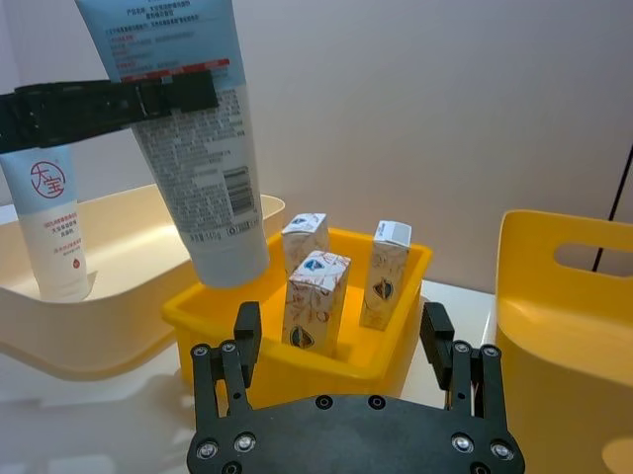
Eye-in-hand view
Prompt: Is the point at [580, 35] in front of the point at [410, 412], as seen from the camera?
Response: no

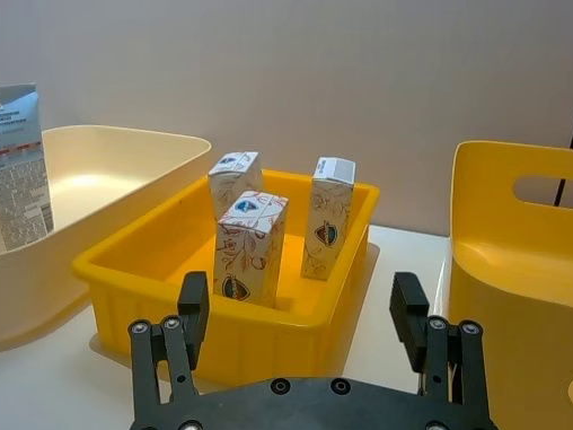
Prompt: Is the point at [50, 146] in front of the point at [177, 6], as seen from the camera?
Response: no

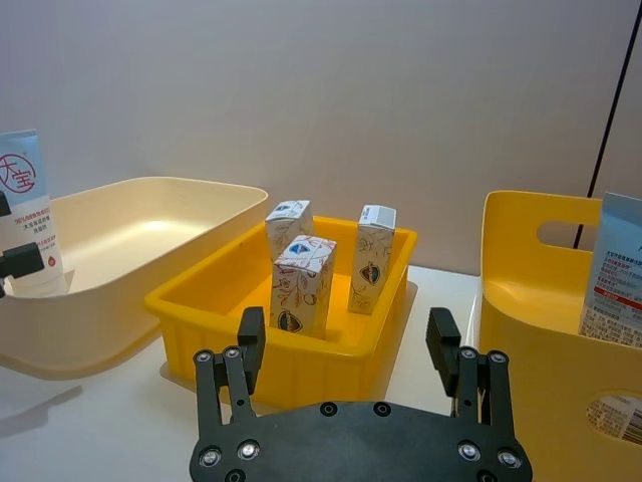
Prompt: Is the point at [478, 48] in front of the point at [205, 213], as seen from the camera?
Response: yes

